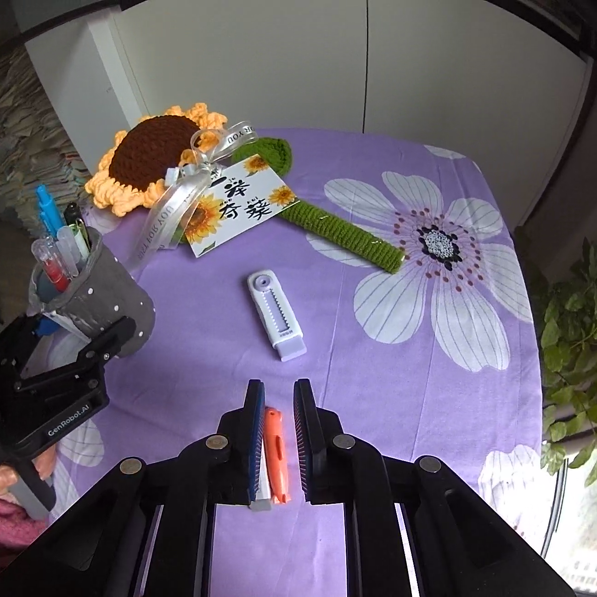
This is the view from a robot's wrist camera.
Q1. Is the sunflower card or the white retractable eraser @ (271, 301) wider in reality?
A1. sunflower card

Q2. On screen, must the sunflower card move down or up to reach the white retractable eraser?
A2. down

